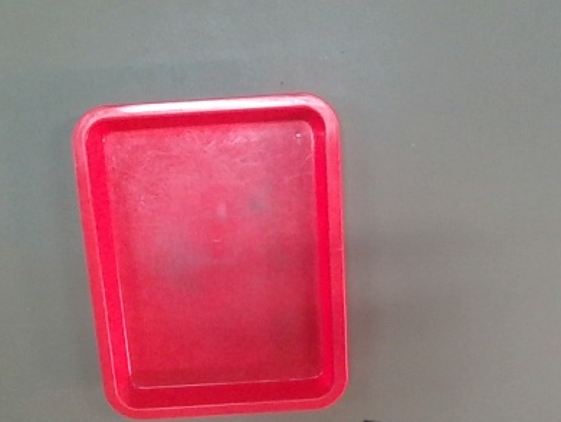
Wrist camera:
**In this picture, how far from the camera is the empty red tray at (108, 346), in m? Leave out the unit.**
0.580

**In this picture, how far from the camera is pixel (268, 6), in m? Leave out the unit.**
0.570

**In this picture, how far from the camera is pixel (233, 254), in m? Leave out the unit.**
0.597

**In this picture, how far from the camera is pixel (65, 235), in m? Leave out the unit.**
0.592

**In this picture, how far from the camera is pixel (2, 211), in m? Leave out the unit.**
0.587

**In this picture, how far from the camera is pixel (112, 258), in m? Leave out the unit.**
0.592

